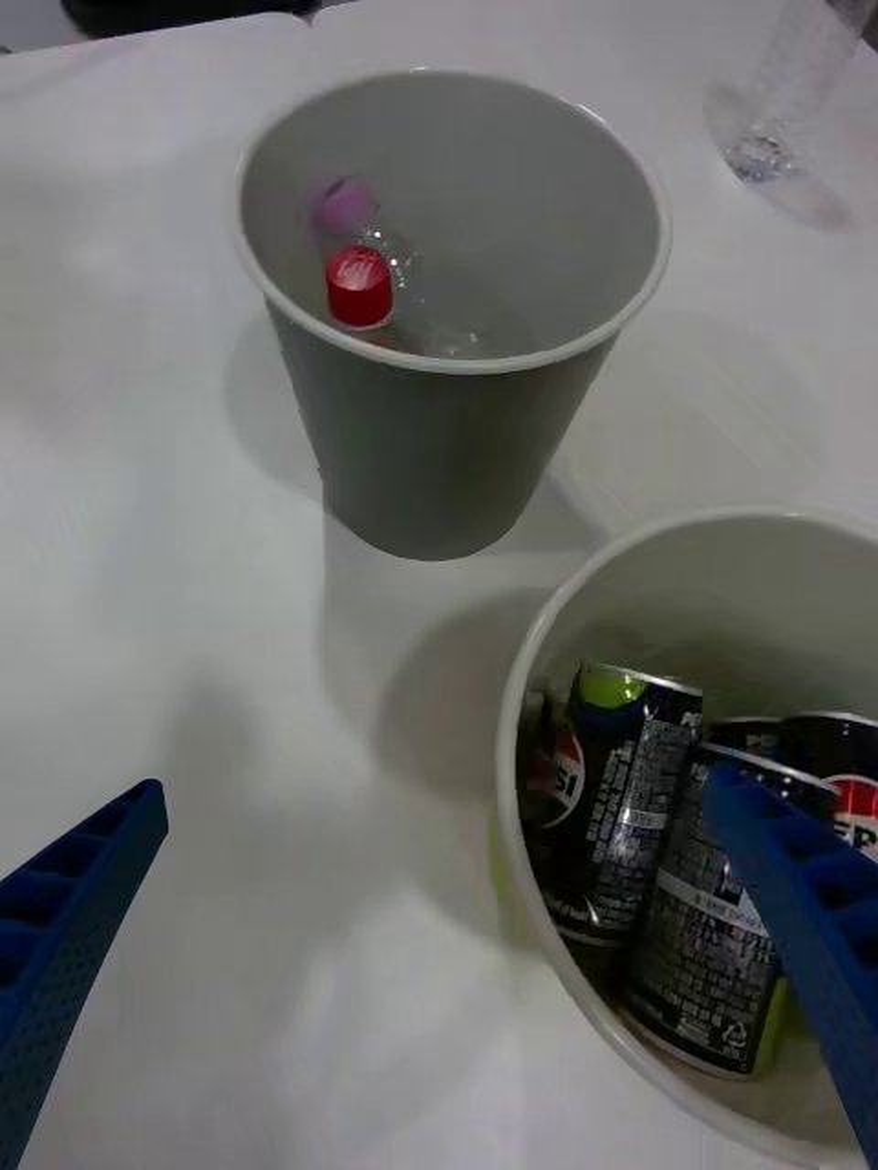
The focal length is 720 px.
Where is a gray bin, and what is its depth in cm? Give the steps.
Pixel: (441, 476)
Edges: (400, 72), (536, 485)
Apparent size = √((536 - 400)² + (485 - 72)²) = 435 px
True size ≈ 23.6 cm
Distance = focal length · true size / apparent size = 720 · 23.6 / 435 = 39.1 cm
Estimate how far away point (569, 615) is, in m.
0.28
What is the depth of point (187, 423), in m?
0.54
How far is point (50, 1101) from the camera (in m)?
0.36
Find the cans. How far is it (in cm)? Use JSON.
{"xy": [631, 787], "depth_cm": 27.0}
